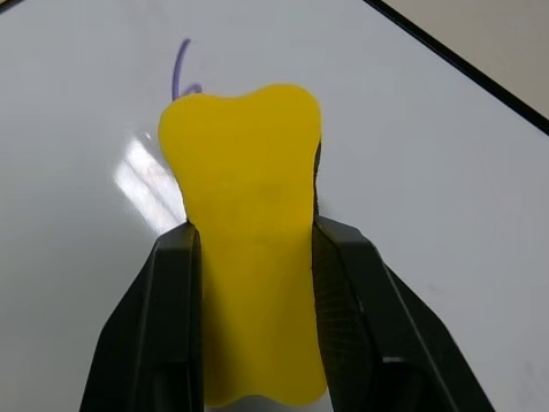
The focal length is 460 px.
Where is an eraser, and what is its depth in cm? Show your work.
Pixel: (246, 231)
Opposite edges: (239, 95), (244, 394)
Size in pixels = √((244 - 239)² + (394 - 95)²) = 299 px
Actual size ≈ 6.4 cm
Depth = focal length × actual size / size in pixels = 460 × 6.4 / 299 = 9.8 cm
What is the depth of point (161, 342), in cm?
6.4
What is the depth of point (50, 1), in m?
0.186
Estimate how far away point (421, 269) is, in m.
0.132
